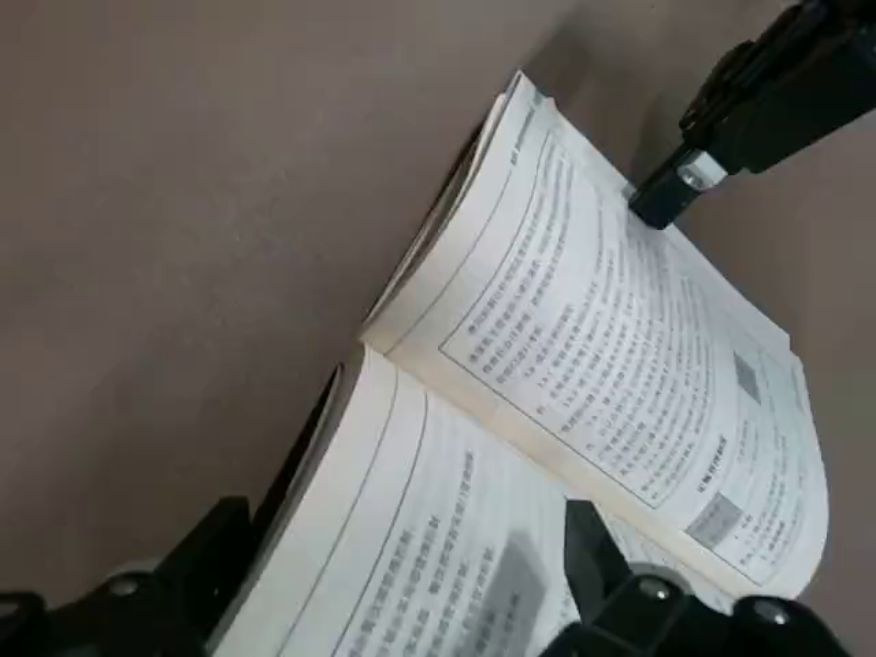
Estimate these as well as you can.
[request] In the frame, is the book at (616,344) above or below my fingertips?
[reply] above
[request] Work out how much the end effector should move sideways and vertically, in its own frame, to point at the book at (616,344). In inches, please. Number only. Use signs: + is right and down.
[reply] [+3.0, -1.6]
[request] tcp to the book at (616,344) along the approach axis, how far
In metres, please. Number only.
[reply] 0.058
